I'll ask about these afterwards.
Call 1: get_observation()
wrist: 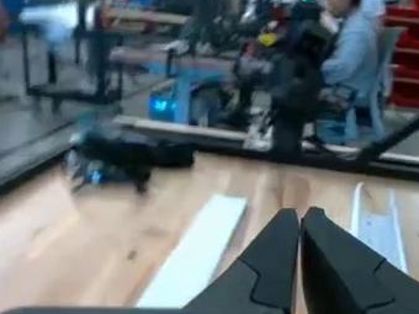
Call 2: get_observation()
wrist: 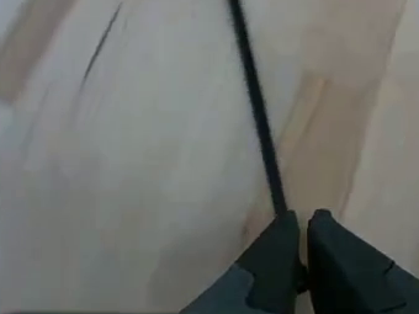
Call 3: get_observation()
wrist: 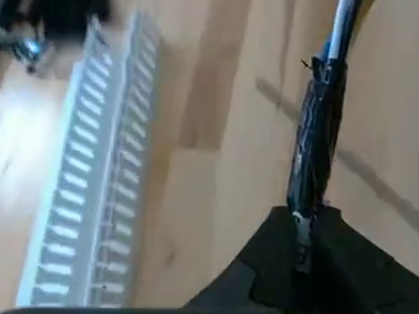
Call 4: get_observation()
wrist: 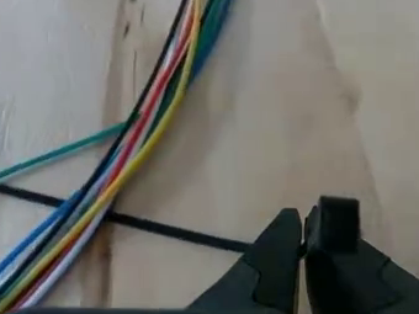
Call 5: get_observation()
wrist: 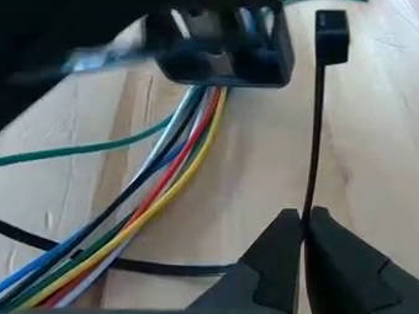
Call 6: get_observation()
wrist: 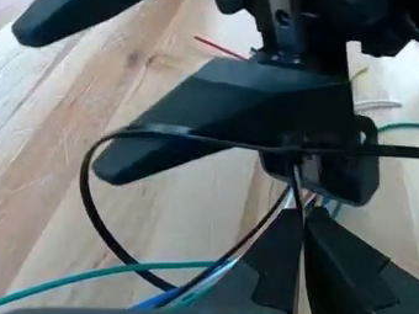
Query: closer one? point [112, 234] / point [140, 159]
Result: point [140, 159]
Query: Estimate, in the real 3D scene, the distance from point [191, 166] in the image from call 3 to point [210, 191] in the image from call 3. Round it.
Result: 0.03 m
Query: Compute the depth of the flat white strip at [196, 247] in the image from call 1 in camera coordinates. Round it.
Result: 0.43 m
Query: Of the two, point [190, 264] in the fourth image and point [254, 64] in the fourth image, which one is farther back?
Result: point [254, 64] in the fourth image
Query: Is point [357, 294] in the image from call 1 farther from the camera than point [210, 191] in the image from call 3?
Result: no
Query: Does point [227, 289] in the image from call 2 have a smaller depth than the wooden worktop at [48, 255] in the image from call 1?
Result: yes
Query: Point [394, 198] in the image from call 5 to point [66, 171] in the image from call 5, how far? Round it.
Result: 0.13 m
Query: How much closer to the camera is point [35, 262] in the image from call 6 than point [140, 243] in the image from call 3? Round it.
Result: 0.16 m
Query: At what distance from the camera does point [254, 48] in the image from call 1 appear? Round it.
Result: 0.58 m
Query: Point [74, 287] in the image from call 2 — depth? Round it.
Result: 0.10 m
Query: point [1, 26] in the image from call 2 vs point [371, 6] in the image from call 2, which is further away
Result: point [371, 6] in the image from call 2
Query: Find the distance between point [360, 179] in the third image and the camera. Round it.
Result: 0.26 m
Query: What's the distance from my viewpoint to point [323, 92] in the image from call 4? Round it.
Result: 0.15 m
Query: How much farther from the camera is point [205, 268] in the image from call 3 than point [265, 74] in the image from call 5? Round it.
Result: 0.14 m
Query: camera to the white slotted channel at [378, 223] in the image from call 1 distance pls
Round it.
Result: 0.49 m
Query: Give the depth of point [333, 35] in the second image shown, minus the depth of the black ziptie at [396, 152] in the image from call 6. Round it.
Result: -0.03 m
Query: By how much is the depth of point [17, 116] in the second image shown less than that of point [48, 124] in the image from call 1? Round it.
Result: 3.01 m
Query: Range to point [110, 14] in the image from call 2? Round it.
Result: 0.11 m
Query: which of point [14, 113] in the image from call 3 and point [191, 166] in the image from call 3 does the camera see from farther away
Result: point [14, 113] in the image from call 3
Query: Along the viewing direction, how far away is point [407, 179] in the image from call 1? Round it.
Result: 0.65 m
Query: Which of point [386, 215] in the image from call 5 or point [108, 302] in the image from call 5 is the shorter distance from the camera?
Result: point [108, 302] in the image from call 5
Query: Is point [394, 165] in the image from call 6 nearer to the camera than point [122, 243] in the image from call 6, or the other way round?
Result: point [122, 243] in the image from call 6
